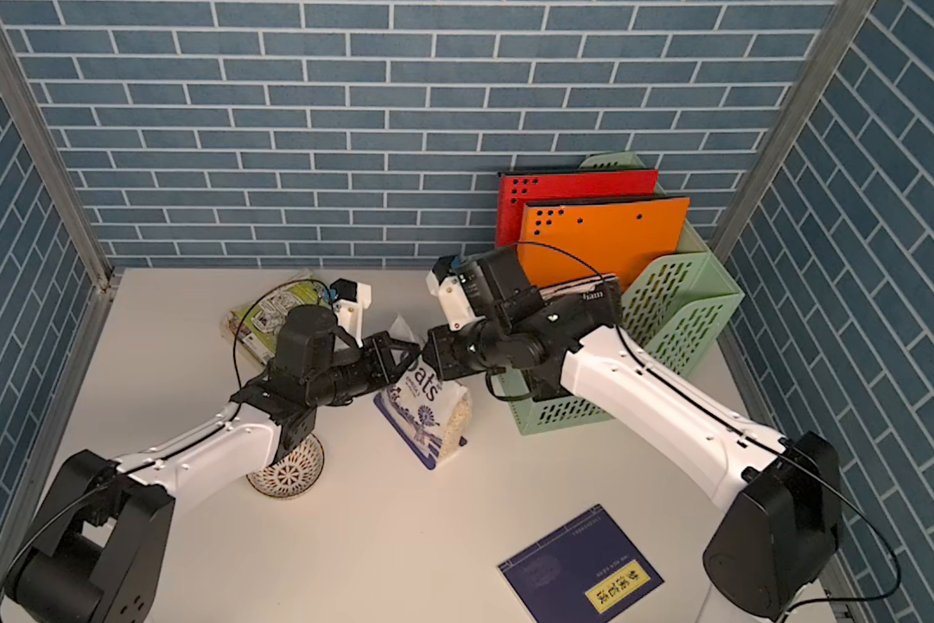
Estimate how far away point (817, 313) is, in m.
0.968
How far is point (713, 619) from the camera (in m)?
0.582
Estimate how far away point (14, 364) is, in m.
0.984
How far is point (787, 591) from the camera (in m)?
0.484
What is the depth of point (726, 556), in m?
0.497
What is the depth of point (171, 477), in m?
0.506
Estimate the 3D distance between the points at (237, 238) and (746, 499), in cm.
97.2
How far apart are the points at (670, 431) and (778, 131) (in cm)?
75.0
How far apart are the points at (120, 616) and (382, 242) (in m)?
0.868
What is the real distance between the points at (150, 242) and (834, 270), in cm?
114.7
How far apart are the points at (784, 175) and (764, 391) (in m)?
0.368
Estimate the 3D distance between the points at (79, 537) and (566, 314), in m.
0.471
